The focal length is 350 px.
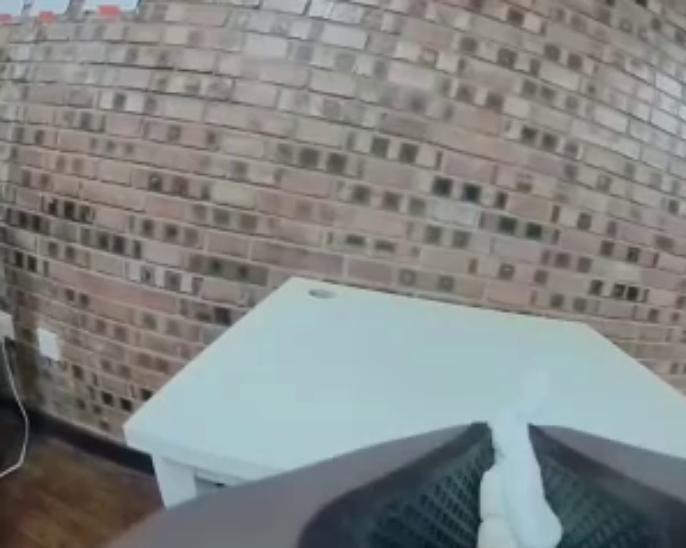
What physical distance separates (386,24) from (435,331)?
72.8 centimetres

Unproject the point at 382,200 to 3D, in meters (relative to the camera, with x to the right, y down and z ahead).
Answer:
(0.087, -0.176, 0.835)

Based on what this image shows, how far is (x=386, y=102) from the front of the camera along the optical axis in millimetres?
785

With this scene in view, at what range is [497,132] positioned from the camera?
0.750m

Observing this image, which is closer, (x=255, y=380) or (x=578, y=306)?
(x=255, y=380)

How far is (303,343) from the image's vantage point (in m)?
0.570

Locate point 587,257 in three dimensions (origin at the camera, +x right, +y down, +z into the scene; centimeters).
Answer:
(64.2, -3.9, 77.0)

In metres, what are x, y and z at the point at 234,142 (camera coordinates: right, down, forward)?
(-0.275, -0.307, 0.868)

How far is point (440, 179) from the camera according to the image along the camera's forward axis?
800mm

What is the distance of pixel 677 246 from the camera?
70.5 cm

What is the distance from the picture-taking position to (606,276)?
0.769 metres

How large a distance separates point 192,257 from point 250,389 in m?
0.602

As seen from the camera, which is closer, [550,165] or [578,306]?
[550,165]

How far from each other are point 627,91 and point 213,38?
1.106 m

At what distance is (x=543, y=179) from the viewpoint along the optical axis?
751mm

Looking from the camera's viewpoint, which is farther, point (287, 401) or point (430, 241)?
point (430, 241)

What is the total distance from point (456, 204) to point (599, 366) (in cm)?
50.2

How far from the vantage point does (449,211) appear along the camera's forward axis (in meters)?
0.813

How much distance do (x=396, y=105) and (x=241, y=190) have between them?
16.62 inches

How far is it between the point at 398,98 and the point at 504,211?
0.383 m

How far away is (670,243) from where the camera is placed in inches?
27.91
